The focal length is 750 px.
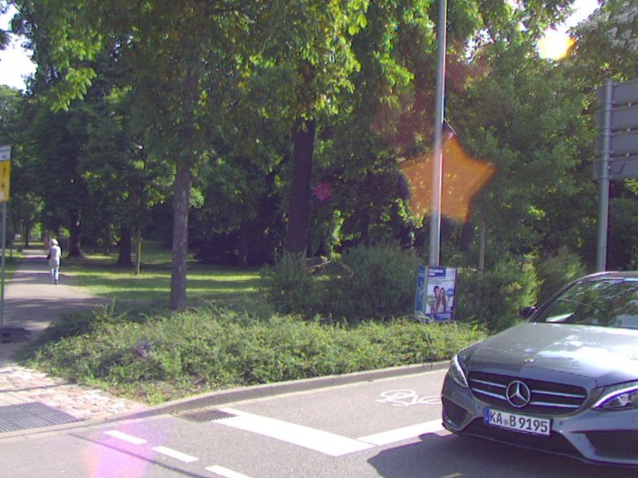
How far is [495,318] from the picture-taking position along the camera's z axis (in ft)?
43.5

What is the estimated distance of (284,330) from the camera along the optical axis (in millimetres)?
9477

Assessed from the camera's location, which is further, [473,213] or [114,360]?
[473,213]

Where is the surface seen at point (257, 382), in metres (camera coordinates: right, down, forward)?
(-0.70, 1.55, 8.37)

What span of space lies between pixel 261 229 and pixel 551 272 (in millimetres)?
33531

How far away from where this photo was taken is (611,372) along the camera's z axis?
18.0 ft

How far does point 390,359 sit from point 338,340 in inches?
30.3

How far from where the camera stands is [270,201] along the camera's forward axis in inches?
1892

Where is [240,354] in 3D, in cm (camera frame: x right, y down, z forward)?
(-94, 133, 882)

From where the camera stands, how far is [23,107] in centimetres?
5194

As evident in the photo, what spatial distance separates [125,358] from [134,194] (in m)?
25.5

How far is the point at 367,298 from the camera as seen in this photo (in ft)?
44.1

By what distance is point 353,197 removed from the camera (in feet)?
110

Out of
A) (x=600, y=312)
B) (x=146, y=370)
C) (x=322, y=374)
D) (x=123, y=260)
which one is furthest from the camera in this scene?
(x=123, y=260)

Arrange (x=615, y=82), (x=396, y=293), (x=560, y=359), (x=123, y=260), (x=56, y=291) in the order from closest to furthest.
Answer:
(x=560, y=359)
(x=396, y=293)
(x=615, y=82)
(x=56, y=291)
(x=123, y=260)

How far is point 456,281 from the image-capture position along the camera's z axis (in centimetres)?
1546

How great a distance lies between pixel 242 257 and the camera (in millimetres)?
51141

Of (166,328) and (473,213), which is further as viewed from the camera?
(473,213)

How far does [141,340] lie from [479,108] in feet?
34.4

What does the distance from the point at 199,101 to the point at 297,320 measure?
341cm

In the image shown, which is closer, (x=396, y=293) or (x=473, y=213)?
(x=396, y=293)

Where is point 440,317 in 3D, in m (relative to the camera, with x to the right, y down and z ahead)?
(1.92, 1.23, 12.43)

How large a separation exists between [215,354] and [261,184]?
1668 inches
